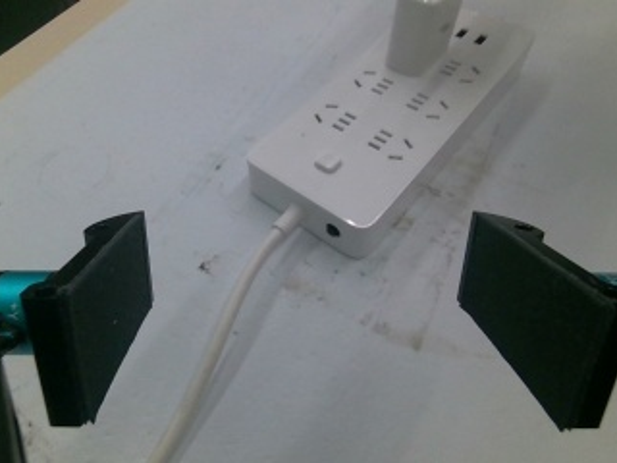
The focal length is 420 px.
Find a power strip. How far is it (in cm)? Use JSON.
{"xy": [346, 163], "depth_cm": 23.5}
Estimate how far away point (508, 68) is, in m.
0.273
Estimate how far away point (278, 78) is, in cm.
33.2
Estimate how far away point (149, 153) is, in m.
0.294
